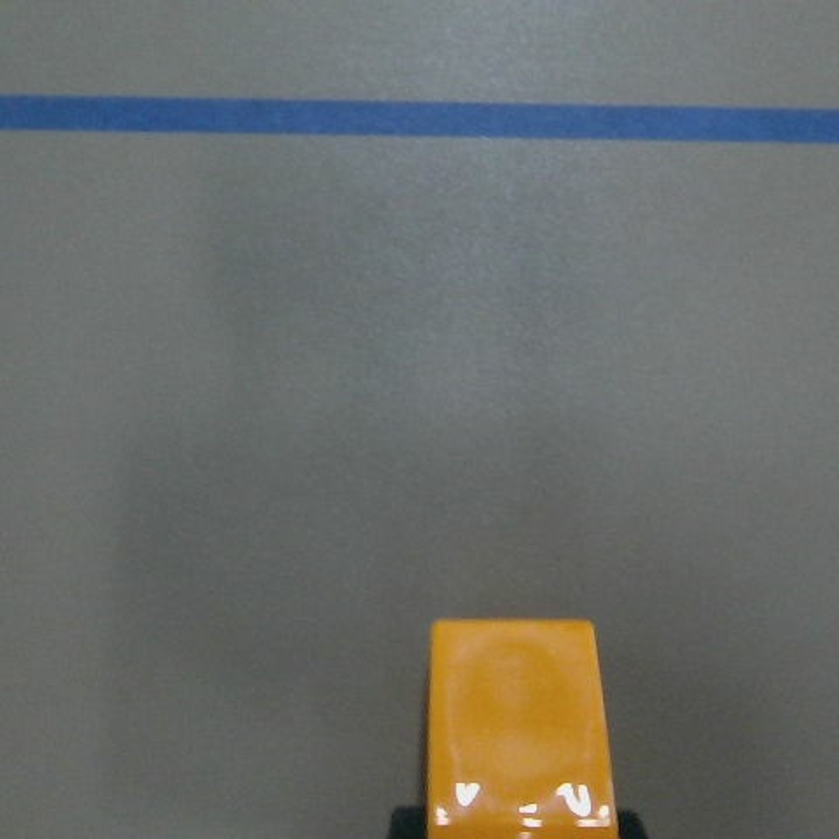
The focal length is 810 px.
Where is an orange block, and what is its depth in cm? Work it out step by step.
Position in the image: (520, 752)
Endpoints: (429, 729), (605, 729)
Apparent span = 605 - 429 = 176 px
Actual span: about 3.2 cm
Depth = focal length * actual span / apparent span = 810 * 3.2 / 176 = 14.7 cm
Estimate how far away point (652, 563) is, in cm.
18.3
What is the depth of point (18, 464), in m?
0.186
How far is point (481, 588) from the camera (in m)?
0.181
